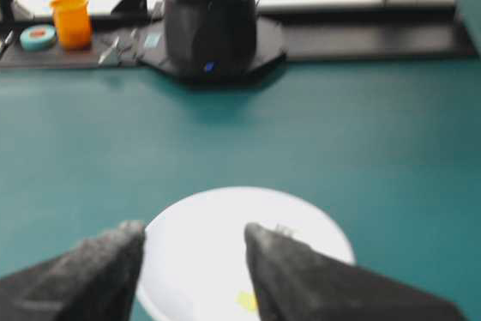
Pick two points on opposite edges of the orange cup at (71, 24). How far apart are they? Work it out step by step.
Real size ~ 5.1 cm
Edge pixels: (55, 27), (90, 21)
Size in the image = sqrt((90 - 55)**2 + (27 - 21)**2) = 36 px
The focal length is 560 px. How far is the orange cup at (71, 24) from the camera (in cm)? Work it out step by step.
Depth = focal length * real size / size in the image = 560 * 5.1 / 36 = 79.3 cm
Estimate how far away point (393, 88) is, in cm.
67.9
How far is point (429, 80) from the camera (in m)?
0.692
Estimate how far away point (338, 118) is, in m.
0.629
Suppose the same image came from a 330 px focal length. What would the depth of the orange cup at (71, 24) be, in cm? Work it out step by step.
Depth = focal length * real size / size in the image = 330 * 5.1 / 36 = 46.7 cm
